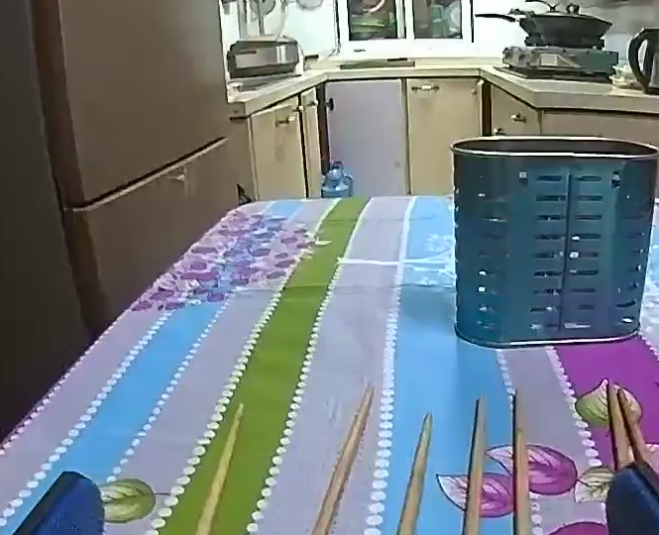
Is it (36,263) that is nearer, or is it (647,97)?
(36,263)

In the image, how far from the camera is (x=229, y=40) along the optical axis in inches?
121.00

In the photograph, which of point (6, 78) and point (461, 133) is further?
point (461, 133)

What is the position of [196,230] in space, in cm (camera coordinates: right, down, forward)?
(-24.5, -7.0, 110.9)

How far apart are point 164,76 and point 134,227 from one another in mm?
275

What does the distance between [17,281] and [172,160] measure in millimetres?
339

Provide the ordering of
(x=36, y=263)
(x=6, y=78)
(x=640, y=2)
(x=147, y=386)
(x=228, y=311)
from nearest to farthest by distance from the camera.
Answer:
1. (x=147, y=386)
2. (x=228, y=311)
3. (x=6, y=78)
4. (x=36, y=263)
5. (x=640, y=2)

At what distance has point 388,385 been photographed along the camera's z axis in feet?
1.28

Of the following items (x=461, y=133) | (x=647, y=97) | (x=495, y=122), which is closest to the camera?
(x=647, y=97)

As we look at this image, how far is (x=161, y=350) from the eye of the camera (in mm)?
466

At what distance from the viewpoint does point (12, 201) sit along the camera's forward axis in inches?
32.27

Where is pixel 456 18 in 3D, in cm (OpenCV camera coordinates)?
(73.2, -148.3, 334.0)

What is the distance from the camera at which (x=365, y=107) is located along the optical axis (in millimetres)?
2996

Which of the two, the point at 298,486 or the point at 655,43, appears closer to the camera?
the point at 298,486

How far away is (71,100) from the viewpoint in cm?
75.5

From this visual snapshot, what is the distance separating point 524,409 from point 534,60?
1.98 m

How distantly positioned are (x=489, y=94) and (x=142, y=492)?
2.67m

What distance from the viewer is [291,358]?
436 mm

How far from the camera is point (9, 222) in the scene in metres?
0.83

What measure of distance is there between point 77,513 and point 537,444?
0.916 feet

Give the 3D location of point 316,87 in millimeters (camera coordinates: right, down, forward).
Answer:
(-64, -846, 2782)

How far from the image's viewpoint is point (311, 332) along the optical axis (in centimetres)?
47.0

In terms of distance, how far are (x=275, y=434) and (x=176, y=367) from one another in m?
0.12
